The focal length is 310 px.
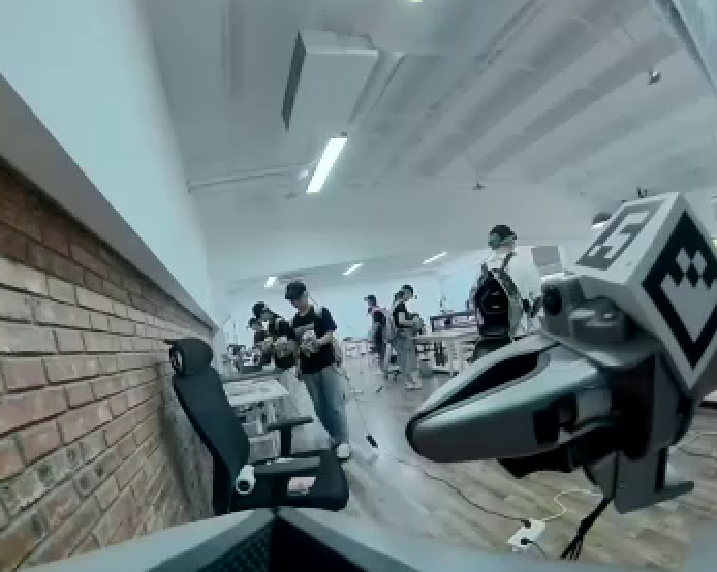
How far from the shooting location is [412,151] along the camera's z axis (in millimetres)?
4330

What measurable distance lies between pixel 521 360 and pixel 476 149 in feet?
16.933

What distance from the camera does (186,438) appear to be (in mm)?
1266

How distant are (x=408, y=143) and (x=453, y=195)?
1494 mm

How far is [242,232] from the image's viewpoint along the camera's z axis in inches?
169.00

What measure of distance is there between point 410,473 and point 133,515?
1885mm

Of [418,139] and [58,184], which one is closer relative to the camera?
[58,184]

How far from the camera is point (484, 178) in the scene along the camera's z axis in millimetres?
5241

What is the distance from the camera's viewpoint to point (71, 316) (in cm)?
49.8

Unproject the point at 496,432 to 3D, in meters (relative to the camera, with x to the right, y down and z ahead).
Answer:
(0.074, 0.070, 0.149)

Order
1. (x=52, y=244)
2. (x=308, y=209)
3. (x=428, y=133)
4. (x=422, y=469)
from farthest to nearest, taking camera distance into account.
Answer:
(x=308, y=209) → (x=428, y=133) → (x=422, y=469) → (x=52, y=244)

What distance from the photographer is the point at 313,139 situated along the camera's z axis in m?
2.991

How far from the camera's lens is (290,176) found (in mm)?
3622

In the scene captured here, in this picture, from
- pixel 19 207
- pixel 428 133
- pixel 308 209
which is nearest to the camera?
pixel 19 207

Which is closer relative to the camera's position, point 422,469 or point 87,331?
point 87,331

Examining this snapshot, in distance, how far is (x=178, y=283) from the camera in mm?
1357

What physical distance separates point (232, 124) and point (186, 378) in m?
2.568

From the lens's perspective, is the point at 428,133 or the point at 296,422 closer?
the point at 296,422

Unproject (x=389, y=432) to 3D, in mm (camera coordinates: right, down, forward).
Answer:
(349, 1371, 2819)

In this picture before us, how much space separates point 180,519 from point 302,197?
170.38 inches

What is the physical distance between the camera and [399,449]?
2.414m

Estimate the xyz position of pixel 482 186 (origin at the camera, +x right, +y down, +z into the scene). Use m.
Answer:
(2.032, -1.626, 5.258)

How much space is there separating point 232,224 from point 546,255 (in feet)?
16.981
